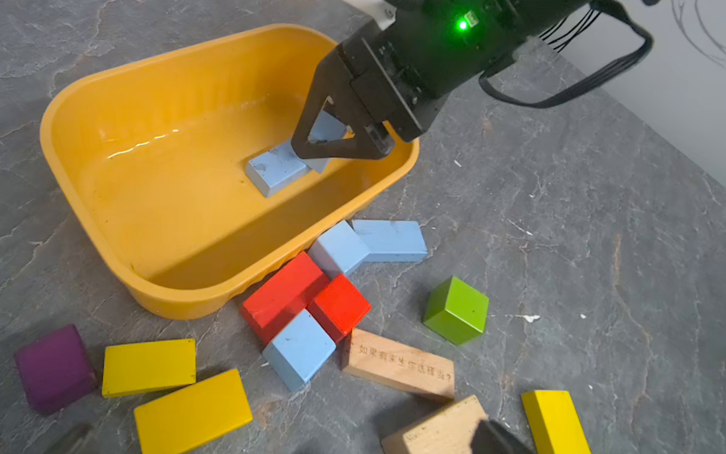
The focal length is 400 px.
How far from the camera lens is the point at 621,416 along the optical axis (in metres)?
0.355

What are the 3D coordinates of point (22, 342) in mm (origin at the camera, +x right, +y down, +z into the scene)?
(-194, 63, 199)

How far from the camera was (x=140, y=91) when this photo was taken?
256 mm

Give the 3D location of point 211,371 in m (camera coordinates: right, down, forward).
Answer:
(-0.094, 0.083, 0.238)

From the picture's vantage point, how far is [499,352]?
33.6cm

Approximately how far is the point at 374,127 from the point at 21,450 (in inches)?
9.92

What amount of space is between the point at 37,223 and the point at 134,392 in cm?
12.6

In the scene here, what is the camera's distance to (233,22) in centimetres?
40.5

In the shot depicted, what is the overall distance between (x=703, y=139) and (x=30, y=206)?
31.65 inches

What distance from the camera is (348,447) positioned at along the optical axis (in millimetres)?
254

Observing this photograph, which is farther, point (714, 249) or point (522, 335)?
point (714, 249)

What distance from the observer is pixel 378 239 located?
12.66 inches

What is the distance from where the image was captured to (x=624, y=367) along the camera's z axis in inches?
15.03

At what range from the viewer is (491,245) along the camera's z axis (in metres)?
0.391

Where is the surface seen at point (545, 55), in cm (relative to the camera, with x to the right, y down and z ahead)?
(25.4, -23.4, 62.8)

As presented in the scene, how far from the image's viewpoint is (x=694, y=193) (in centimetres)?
57.6

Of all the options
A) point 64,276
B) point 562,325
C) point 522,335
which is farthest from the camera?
point 562,325

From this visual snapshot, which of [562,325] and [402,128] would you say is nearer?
[402,128]

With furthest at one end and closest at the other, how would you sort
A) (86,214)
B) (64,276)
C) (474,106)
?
(474,106)
(64,276)
(86,214)

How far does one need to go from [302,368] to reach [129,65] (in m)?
0.215

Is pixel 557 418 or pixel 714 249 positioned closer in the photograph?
pixel 557 418

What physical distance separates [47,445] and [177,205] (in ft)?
0.501

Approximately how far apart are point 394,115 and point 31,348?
0.226 metres
